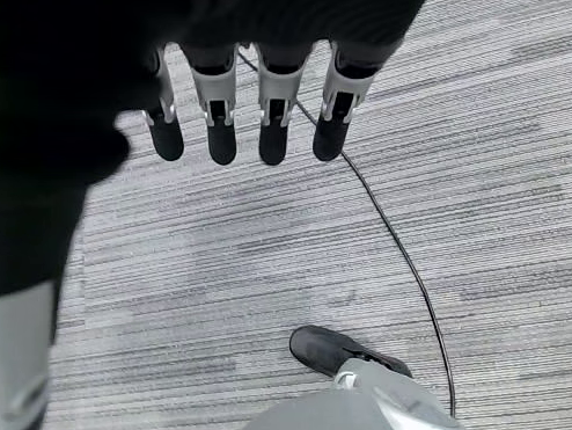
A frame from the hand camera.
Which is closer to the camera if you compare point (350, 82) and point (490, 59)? point (350, 82)
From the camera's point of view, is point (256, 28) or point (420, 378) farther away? point (420, 378)
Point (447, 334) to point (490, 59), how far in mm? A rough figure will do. 461 mm
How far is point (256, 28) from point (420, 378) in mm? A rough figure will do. 611 mm
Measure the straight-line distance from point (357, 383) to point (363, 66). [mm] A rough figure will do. 303 mm
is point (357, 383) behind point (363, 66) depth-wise yes
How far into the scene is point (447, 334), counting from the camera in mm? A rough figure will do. 589 mm
